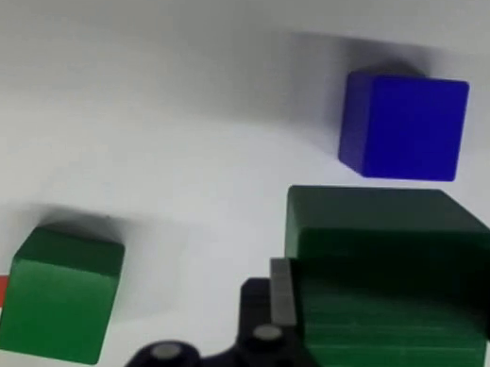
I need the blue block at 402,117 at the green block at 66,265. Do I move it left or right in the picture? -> left
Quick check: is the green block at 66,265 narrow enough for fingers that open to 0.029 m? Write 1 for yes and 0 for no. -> 0
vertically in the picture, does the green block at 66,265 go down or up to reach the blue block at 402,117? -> up
